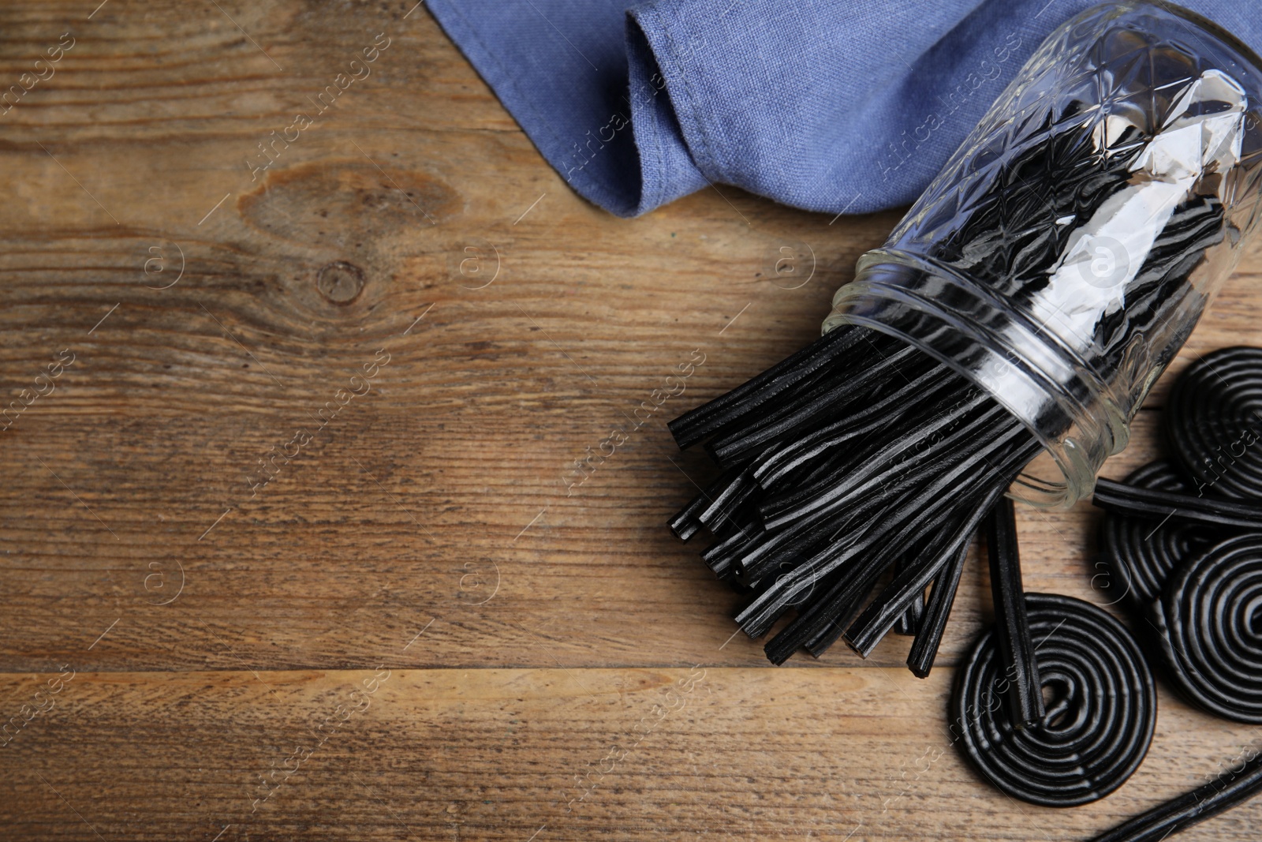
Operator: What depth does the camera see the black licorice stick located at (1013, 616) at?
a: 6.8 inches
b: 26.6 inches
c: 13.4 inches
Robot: c
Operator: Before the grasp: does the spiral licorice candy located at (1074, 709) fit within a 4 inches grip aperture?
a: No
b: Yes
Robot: b
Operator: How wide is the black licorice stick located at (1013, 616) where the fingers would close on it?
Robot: 0.3 inches
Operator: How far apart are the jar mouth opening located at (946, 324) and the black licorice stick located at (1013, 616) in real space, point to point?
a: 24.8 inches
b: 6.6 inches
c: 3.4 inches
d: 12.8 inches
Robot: c
